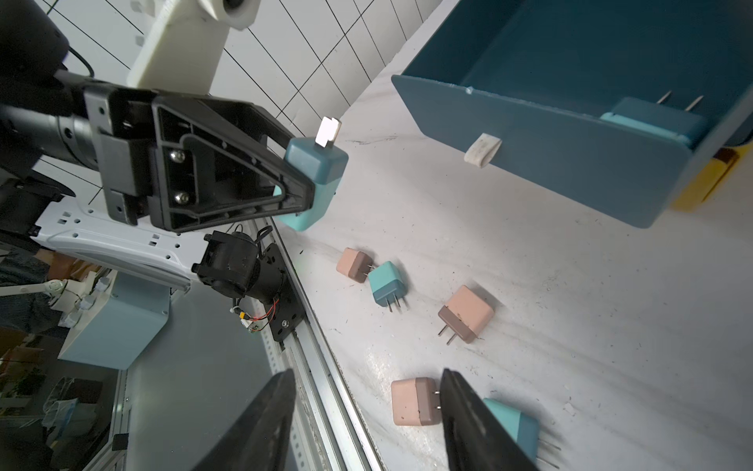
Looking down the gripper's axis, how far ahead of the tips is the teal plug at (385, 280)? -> 240 mm
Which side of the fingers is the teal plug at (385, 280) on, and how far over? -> right by 22 mm
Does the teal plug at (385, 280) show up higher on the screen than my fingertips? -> yes
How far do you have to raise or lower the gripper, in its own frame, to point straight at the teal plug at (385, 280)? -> down by 128 mm
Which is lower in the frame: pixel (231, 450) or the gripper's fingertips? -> pixel (231, 450)
